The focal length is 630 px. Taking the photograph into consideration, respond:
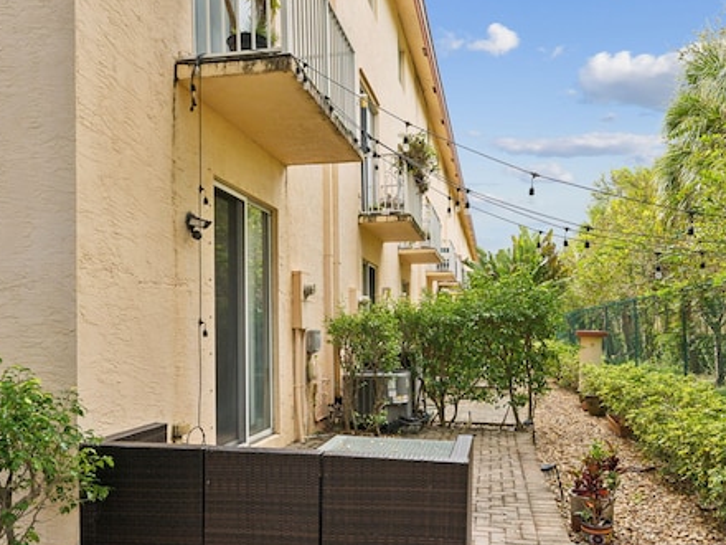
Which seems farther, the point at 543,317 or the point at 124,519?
the point at 543,317

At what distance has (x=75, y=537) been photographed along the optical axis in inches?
147

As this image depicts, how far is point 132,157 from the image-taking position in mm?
4302

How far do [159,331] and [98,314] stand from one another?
0.75 meters

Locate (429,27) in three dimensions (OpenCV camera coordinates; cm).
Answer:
(179, -650, 1692)

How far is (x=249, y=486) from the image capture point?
3549 mm

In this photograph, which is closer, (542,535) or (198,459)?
(198,459)

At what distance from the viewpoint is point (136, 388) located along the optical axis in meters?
4.29

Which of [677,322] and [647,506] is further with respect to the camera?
[677,322]

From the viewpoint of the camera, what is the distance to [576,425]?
32.4ft

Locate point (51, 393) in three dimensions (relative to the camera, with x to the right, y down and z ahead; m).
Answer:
(-1.76, 0.69, 3.68)

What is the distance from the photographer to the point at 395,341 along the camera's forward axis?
840 cm

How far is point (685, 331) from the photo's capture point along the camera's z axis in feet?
29.1

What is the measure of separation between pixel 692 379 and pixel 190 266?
626 centimetres

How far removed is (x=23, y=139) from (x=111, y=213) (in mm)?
617

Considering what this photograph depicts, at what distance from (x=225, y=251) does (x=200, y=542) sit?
302 cm

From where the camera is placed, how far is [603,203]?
3492cm

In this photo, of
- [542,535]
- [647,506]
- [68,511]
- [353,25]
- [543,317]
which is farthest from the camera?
[353,25]

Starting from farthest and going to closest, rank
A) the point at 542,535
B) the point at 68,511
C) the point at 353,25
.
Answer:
1. the point at 353,25
2. the point at 542,535
3. the point at 68,511

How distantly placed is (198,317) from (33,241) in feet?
5.32

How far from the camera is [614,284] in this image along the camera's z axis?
2447 cm

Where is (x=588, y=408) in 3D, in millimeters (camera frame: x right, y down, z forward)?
(4139, 2499, 11389)

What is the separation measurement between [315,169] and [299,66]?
13.2 feet
